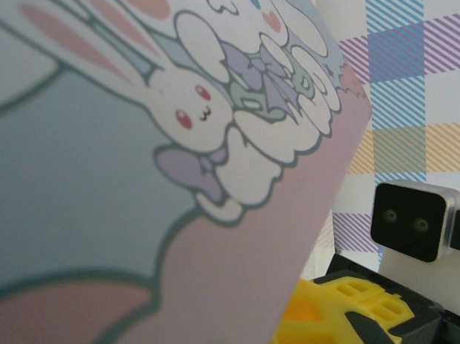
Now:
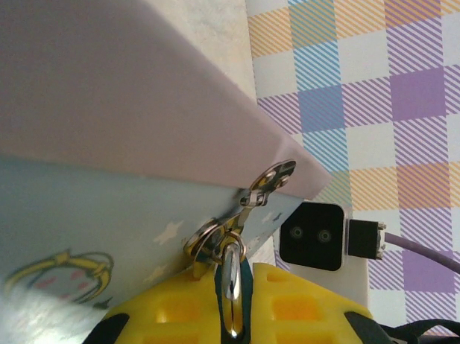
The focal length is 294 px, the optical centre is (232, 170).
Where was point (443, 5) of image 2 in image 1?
out of view
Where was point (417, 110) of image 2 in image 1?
out of view
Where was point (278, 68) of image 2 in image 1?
[345, 7]
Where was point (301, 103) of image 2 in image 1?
[371, 48]
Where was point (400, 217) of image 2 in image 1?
out of view
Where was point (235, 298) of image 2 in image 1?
moved
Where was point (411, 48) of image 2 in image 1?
out of view
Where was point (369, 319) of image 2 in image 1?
on the gripper
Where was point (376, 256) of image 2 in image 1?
moved
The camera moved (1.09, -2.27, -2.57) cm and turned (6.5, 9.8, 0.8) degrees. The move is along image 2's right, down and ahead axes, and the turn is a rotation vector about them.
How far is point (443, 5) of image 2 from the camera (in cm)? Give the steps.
Match in image 1: out of view, so can't triangulate
Depth: about 51.7 cm
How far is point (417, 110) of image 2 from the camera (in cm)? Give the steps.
Match in image 1: out of view, so can't triangulate
Depth: about 55.3 cm
